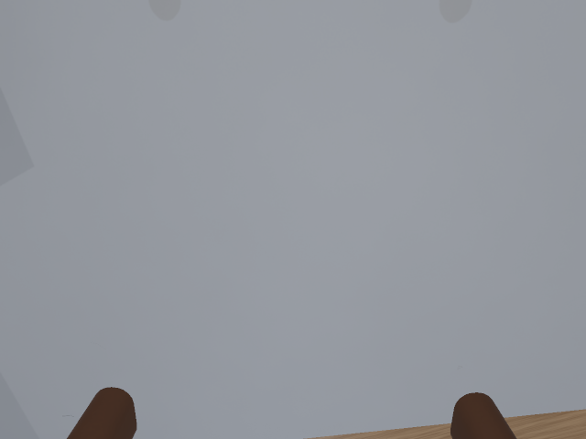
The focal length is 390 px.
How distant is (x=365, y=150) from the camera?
160 mm

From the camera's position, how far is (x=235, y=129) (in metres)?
0.16

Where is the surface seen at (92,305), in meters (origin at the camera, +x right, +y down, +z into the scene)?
(-0.095, 0.040, 0.186)

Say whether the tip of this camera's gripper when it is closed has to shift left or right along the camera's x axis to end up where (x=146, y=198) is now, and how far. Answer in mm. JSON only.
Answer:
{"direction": "left", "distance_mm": 62}

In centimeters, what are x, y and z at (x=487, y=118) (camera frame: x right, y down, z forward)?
(7.6, -4.0, 15.5)

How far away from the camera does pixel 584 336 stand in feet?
0.62

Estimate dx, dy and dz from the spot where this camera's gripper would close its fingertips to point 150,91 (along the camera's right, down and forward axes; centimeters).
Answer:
(-5.5, -10.1, 4.8)

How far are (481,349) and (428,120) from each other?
0.12 m

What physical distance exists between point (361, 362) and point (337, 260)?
2.29 inches

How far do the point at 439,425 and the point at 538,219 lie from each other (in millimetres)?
120

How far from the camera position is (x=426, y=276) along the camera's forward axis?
17.9 centimetres

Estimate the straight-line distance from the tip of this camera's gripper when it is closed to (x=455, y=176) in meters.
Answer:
0.11

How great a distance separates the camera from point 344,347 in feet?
0.63

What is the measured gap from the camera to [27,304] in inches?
7.33

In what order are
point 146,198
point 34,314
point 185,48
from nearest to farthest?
point 185,48, point 146,198, point 34,314

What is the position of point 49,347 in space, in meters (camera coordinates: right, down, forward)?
(-0.120, 0.064, 0.195)

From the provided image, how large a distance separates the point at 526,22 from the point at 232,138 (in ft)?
0.39

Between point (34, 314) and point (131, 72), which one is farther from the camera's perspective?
point (34, 314)

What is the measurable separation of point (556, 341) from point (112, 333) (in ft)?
0.71

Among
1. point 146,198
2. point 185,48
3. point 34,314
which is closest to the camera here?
point 185,48

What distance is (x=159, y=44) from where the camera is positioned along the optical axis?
0.482ft

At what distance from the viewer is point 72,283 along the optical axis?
0.598 ft

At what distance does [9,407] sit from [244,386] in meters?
0.12

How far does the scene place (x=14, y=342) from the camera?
7.63 inches

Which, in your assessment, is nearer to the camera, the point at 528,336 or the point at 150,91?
the point at 150,91
